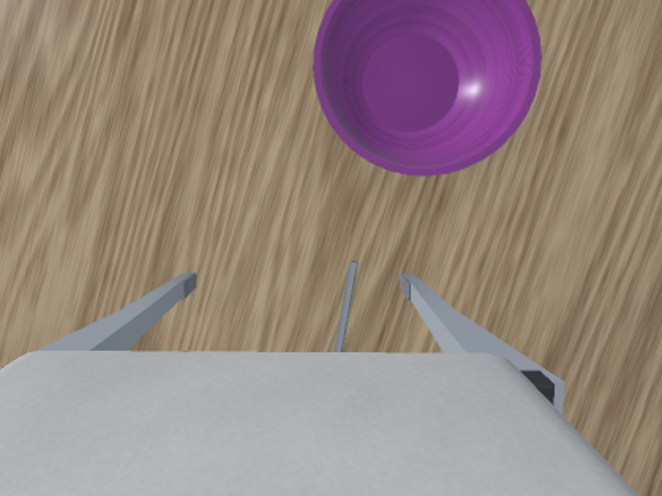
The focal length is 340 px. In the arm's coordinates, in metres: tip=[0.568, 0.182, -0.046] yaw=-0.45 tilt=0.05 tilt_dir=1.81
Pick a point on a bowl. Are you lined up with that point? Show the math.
Bowl: at (427, 60)
Spot straight below the gripper: (300, 273)
Gap right in the image ≈ 0.061 m
Gap up in the image ≈ 0.105 m
Image right, in the arm's axes = (cos(yaw), sin(yaw)) = (cos(-0.45), sin(-0.45)) = (0.900, -0.435)
Image up, in the arm's axes = (-sin(yaw), cos(yaw)) = (0.435, 0.900)
Move = gap right * image right + gap up * image up = 0.061 * (0.900, -0.435) + 0.105 * (0.435, 0.900) = (0.101, 0.068) m
Target = tip + move = (0.568, 0.182) + (0.101, 0.068) = (0.669, 0.250) m
Length of the move = sqrt(0.101^2 + 0.068^2) = 0.122 m
Lined up (within 0.02 m)? 0.122 >= 0.02, so no
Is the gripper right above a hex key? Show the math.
Hex key: at (346, 305)
Spot straight below the gripper: (300, 273)
Gap right in the image ≈ 0.024 m
Gap up in the image ≈ -0.014 m
Image right, in the arm's axes = (cos(yaw), sin(yaw)) = (cos(-0.45), sin(-0.45)) = (0.900, -0.435)
Image up, in the arm's axes = (-sin(yaw), cos(yaw)) = (0.435, 0.900)
Move = gap right * image right + gap up * image up = 0.024 * (0.900, -0.435) + (-0.014) * (0.435, 0.900) = (0.016, -0.023) m
Target = tip + move = (0.568, 0.182) + (0.016, -0.023) = (0.584, 0.159) m
Length of the move = sqrt(0.016^2 + (-0.023)^2) = 0.028 m
Lined up (within 0.02 m)? 0.028 >= 0.02, so no
